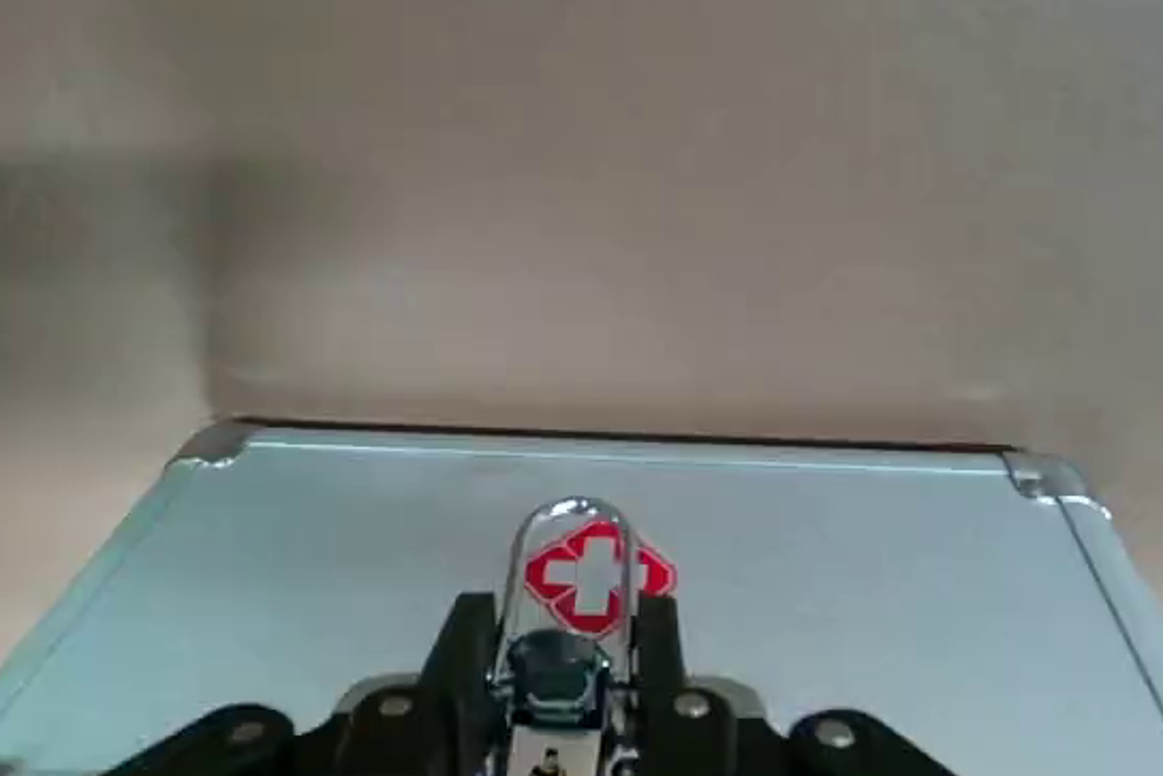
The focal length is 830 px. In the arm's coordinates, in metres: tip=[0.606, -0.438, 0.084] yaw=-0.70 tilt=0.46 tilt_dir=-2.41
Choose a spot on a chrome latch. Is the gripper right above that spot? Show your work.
Chrome latch: at (548, 727)
Spot straight below the gripper: (569, 639)
Error right in the picture ≈ -0.001 m
Error up in the picture ≈ 0.000 m
Picture right, in the arm's axes = (cos(yaw), sin(yaw)) = (cos(-0.70), sin(-0.70)) = (0.765, -0.644)
Picture up, in the arm's axes = (-sin(yaw), cos(yaw)) = (0.644, 0.765)
Move = error right * picture right + error up * picture up = -0.001 * (0.765, -0.644) + 0.000 * (0.644, 0.765) = (-0.001, 0.001) m
Goal = tip + move = (0.606, -0.438) + (-0.001, 0.001) = (0.605, -0.437) m
Length of the move = sqrt((-0.001)^2 + 0.001^2) = 0.001 m
Lined up (within 0.02 m)? 0.001 < 0.02, so yes
